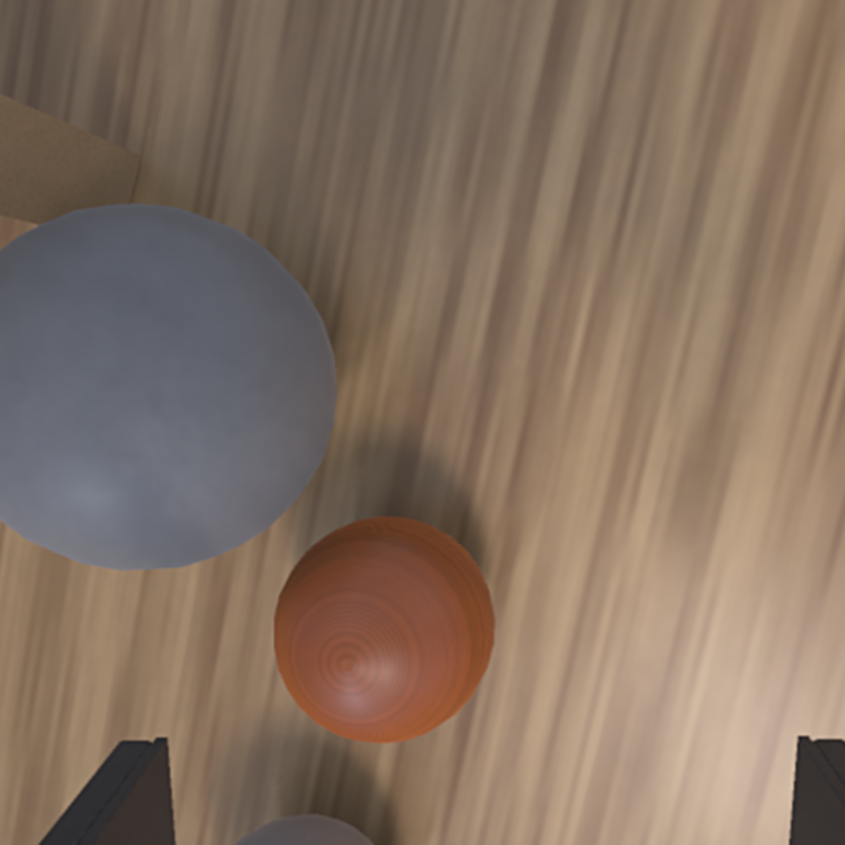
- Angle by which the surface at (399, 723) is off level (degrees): 43°
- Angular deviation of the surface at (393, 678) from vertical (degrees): 67°
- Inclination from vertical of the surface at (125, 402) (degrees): 67°
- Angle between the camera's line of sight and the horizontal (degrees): 74°
